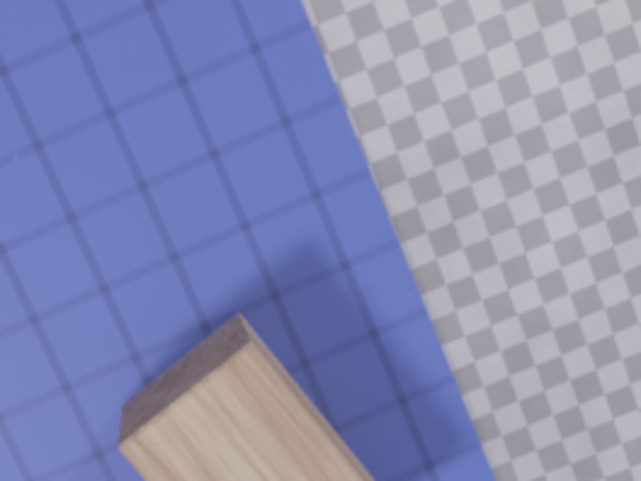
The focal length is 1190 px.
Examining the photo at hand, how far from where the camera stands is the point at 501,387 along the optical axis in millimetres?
376

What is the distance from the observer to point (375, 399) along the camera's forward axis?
1.212 ft

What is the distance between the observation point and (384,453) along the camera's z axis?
37.2cm

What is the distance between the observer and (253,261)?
0.359 meters

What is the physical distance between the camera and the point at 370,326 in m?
0.366

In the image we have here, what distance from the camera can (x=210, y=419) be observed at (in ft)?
1.029

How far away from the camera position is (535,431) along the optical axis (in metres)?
0.379
